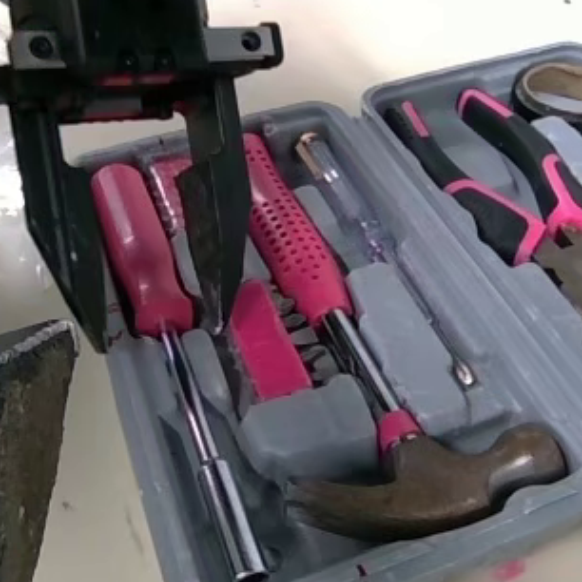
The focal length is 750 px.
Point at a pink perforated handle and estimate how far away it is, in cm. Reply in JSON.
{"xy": [288, 240], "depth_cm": 25.8}
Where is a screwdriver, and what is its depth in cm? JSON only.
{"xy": [135, 242], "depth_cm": 25.1}
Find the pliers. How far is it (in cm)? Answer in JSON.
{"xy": [562, 242], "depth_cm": 26.3}
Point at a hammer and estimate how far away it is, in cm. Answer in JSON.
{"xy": [440, 489], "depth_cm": 19.3}
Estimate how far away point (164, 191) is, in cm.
28.1
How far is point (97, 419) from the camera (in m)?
0.236
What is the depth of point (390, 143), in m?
0.294
